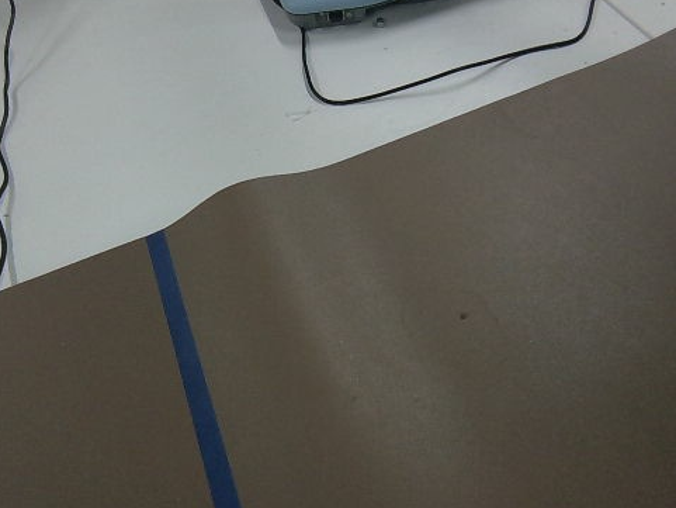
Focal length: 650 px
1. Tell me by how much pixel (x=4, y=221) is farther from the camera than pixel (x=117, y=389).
23.3 cm
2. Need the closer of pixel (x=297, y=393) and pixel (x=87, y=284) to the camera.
pixel (x=297, y=393)
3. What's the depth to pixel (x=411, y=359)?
28.0 cm
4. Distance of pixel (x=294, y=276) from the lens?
31.7 cm
